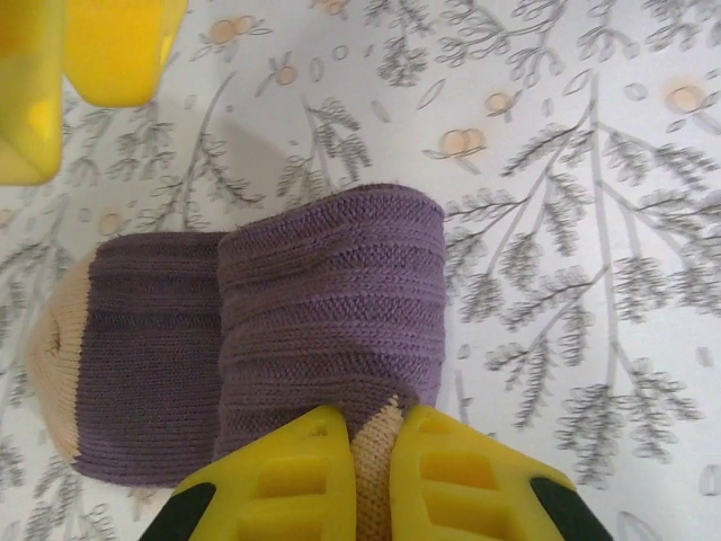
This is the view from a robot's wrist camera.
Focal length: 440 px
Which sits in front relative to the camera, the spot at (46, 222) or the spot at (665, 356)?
I'd say the spot at (665, 356).

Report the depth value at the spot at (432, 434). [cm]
The depth is 7.8 cm.

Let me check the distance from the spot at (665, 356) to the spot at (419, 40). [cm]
Somewhere around 13.2 cm.

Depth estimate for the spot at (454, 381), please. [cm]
Roughly 12.3 cm.

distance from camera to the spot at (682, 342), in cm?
11.3 cm, roughly.

